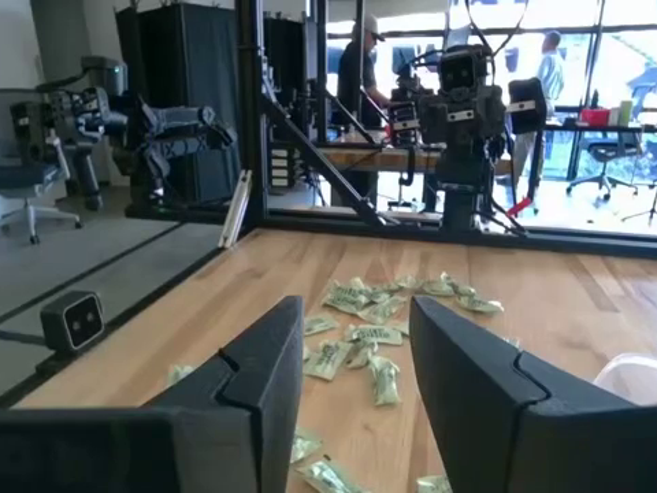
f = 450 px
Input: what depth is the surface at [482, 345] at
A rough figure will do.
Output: 8 cm
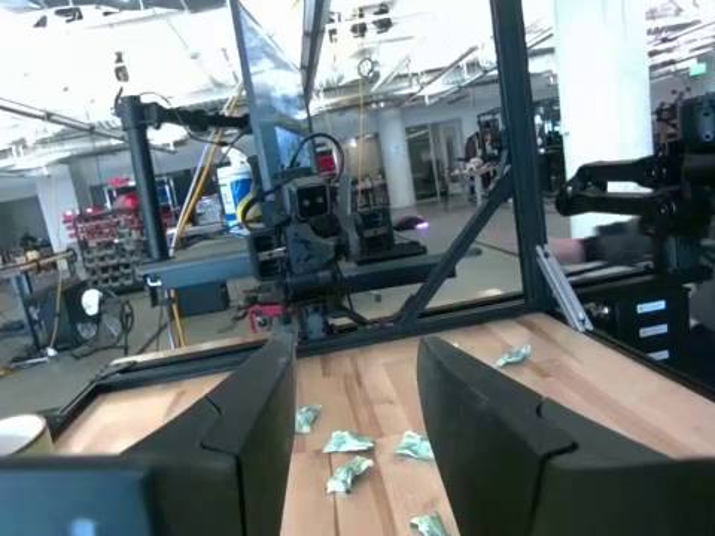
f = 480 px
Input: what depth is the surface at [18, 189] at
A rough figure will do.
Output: 360 cm
